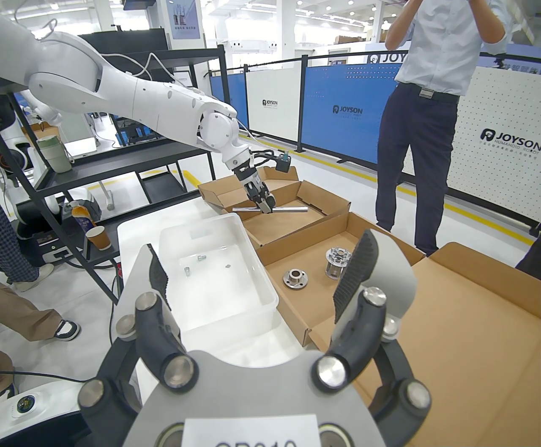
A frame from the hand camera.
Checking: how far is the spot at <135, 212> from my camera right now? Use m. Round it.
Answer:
1.09 meters from the camera.
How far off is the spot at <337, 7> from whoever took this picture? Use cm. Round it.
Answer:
It's 340 centimeters away.
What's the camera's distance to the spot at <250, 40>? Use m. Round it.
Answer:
Close to 3.97 meters.
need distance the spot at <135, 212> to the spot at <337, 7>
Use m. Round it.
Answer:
~4.96 meters
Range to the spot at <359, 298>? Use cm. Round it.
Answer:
The camera is 7 centimeters from the spot at <359, 298>.
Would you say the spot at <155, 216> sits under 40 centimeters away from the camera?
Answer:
No.
